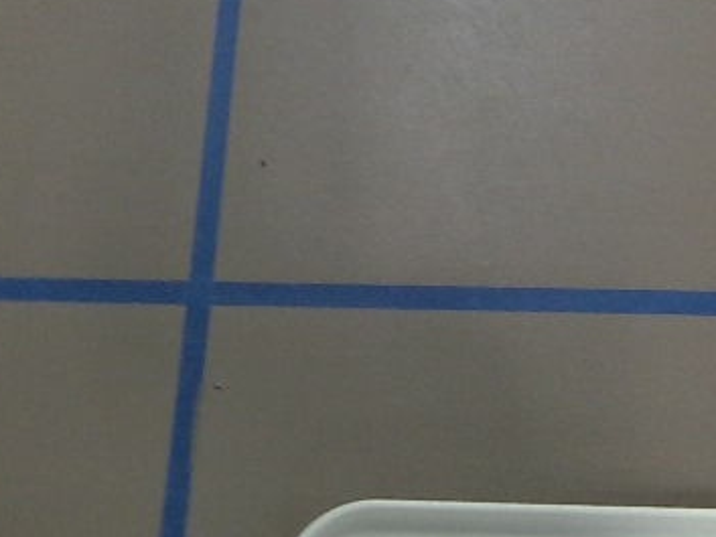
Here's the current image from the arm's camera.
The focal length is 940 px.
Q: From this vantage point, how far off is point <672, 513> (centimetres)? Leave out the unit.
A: 34.7
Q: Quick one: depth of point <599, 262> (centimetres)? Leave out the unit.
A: 37.5
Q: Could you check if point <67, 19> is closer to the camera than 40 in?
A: yep
